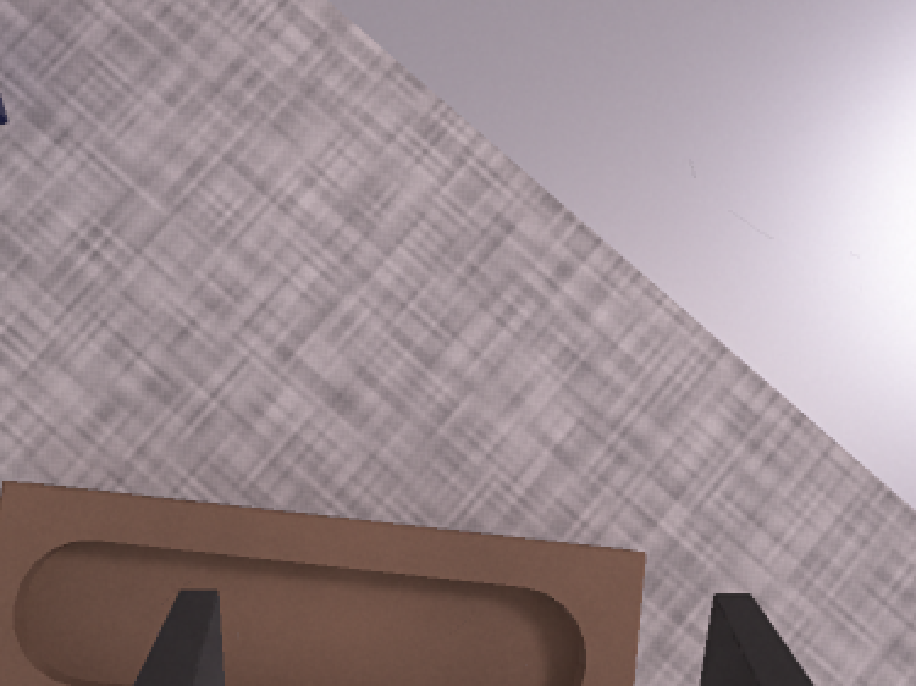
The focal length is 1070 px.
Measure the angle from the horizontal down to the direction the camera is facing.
80°
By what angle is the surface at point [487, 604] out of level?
0°
